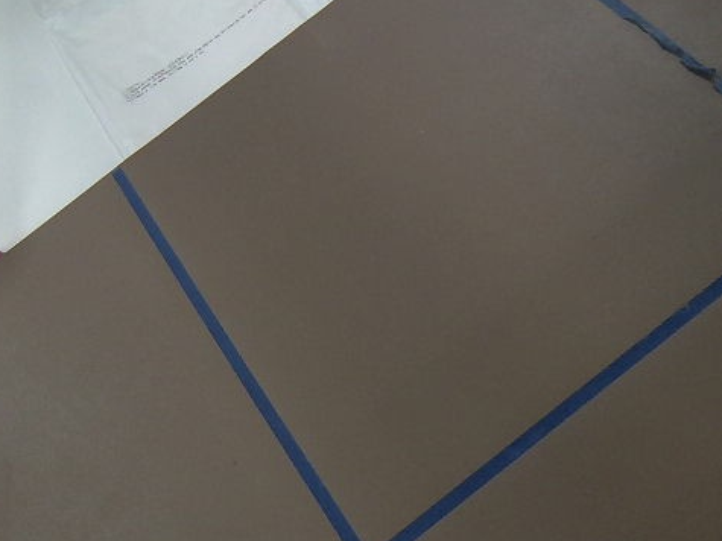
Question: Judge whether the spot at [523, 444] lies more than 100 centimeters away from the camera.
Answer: no

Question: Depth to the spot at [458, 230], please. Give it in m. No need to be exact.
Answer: 0.52 meters

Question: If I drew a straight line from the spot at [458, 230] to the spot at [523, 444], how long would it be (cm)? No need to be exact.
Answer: 16 centimeters

